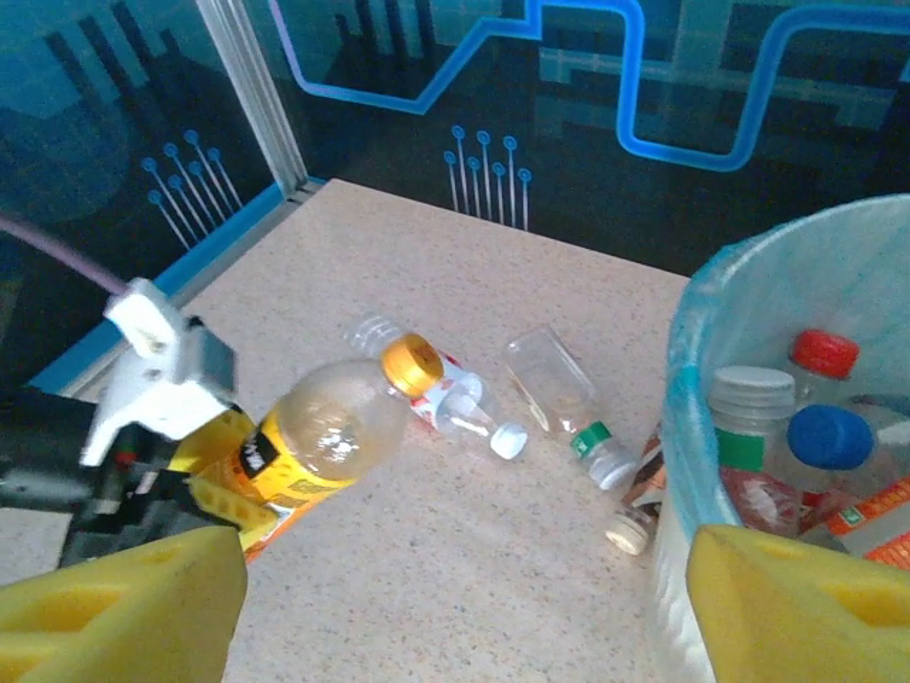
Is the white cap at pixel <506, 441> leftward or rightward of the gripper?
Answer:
Right
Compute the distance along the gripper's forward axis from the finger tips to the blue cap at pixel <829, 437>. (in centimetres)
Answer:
~15 cm
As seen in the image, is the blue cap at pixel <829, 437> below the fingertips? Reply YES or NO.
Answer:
NO
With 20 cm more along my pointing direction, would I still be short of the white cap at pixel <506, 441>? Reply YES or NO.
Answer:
YES
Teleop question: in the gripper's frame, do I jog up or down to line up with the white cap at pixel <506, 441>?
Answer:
Down
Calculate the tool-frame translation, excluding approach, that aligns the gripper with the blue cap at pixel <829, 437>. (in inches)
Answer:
Right 7 in, down 3 in
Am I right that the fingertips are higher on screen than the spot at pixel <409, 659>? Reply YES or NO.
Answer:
YES
